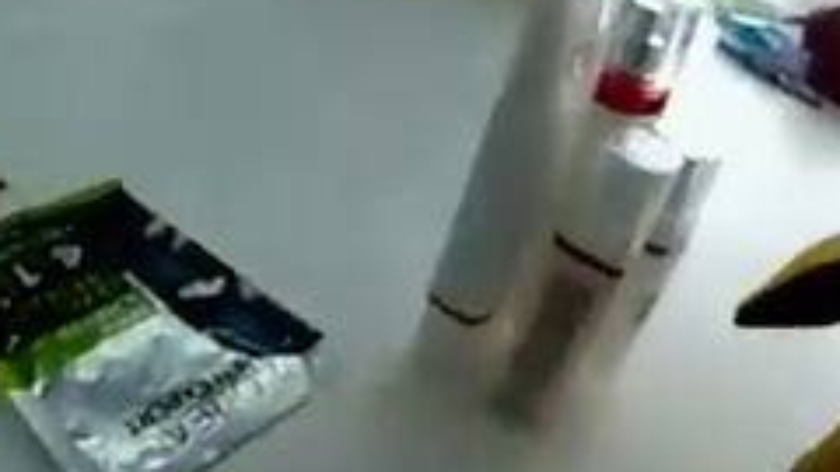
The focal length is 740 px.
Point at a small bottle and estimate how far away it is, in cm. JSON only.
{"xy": [631, 176], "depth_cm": 23.4}
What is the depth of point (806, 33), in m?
1.06
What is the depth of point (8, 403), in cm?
22.5
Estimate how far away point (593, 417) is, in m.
0.30
